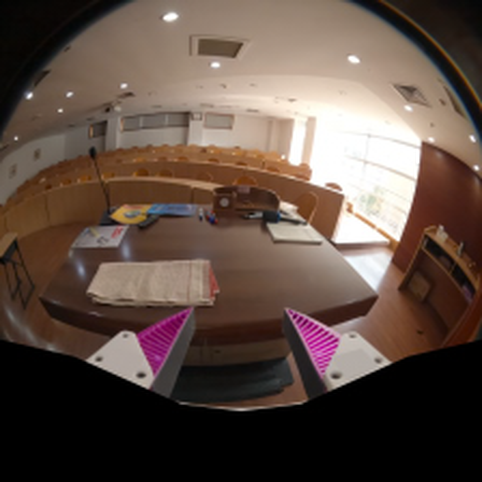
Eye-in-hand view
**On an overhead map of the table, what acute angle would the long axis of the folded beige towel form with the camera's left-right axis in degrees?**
14

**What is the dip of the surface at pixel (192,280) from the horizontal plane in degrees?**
2

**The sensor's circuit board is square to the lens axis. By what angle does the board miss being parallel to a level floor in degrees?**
62

